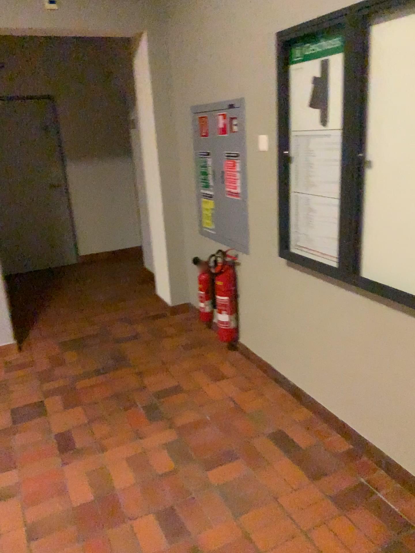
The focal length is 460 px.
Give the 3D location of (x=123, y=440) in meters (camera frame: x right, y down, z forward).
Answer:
(-0.45, 0.92, 2.47)

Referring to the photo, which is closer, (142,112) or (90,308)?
(142,112)

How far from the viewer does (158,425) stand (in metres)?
2.58

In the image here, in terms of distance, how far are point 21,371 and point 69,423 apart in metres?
0.83

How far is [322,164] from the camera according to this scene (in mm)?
2164

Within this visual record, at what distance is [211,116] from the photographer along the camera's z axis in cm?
313

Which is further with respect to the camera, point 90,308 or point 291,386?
point 90,308

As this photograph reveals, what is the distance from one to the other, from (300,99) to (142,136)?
6.31 feet

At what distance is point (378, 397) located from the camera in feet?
6.89

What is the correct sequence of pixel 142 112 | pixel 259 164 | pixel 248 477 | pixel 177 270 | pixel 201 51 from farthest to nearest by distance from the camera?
1. pixel 177 270
2. pixel 142 112
3. pixel 201 51
4. pixel 259 164
5. pixel 248 477

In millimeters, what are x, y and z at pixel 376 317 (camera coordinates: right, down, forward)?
(746, 208, 2021)

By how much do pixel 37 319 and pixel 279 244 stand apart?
2528mm

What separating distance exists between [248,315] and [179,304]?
1132mm

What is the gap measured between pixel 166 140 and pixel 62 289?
2.09 meters

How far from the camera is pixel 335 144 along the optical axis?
207cm

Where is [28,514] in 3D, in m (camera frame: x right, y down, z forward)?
(-0.79, 1.08, 2.04)

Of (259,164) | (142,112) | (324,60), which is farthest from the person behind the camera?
(142,112)

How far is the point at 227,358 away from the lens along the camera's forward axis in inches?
130

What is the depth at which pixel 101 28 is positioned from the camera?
330 centimetres

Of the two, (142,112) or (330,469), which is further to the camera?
(142,112)

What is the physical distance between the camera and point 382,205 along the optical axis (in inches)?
73.2

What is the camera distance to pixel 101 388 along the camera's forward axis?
2.98 meters

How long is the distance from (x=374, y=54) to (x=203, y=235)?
208 centimetres
